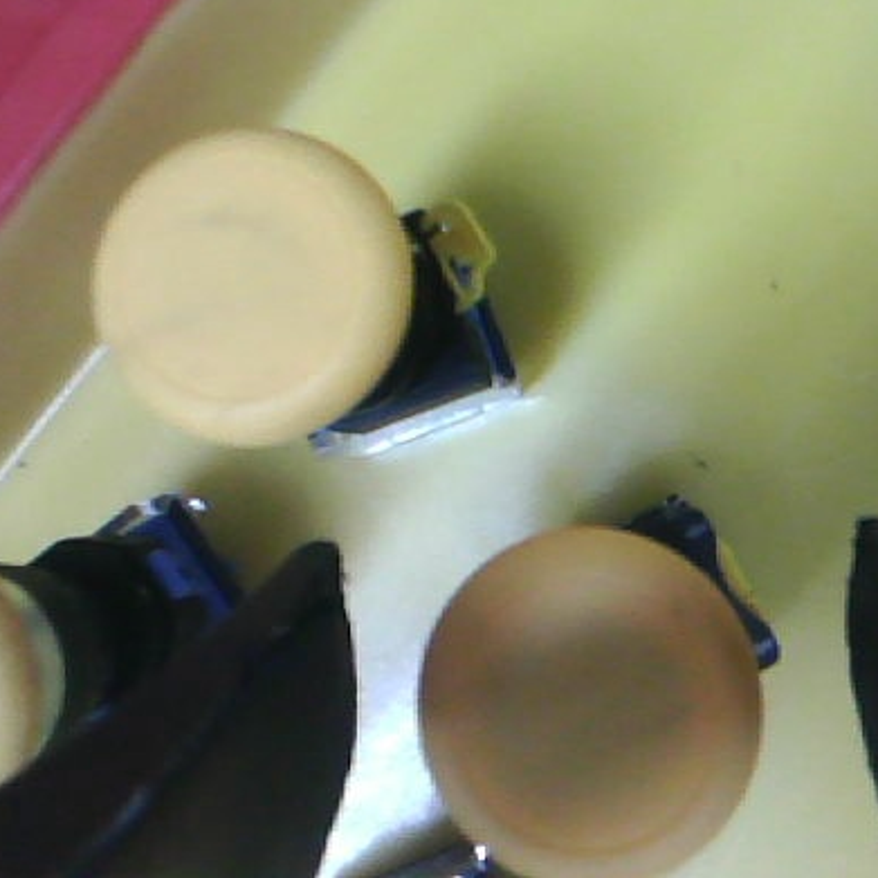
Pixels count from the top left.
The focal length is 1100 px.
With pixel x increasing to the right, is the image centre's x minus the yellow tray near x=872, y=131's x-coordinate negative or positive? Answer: negative
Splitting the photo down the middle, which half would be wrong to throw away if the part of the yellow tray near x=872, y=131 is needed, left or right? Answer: right
